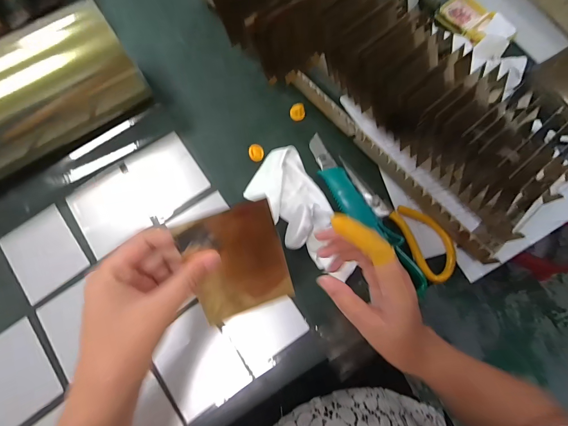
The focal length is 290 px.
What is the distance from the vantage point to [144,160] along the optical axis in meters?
0.40

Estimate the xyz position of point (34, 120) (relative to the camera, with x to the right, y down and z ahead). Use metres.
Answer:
(-0.319, -0.118, 0.374)

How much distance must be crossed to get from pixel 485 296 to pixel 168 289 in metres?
1.12

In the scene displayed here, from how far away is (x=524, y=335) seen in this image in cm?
97.8

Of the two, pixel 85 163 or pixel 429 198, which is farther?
pixel 85 163

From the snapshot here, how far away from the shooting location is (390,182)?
1.253 ft

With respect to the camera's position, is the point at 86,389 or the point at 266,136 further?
the point at 266,136

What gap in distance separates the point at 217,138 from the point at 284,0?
0.19 metres

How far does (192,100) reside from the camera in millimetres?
420

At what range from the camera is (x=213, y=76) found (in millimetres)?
427

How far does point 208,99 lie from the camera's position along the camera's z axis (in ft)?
1.38

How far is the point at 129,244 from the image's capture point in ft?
0.71

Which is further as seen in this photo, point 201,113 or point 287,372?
point 201,113

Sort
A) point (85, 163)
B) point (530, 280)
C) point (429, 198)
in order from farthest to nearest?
point (530, 280) → point (85, 163) → point (429, 198)

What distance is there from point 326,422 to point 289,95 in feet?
1.45

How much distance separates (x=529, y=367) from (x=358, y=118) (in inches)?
43.39

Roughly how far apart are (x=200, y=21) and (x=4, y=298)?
458 mm

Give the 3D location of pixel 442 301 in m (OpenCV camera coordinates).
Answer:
(0.554, 0.310, 1.023)

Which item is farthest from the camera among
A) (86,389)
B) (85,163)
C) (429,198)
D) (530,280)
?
(530,280)

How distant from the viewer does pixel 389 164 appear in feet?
1.15

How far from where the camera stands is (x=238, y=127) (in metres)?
0.41

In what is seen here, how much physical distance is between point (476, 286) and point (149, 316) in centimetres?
111.9

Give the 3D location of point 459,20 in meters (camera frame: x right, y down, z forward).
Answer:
(0.264, -0.290, 0.441)
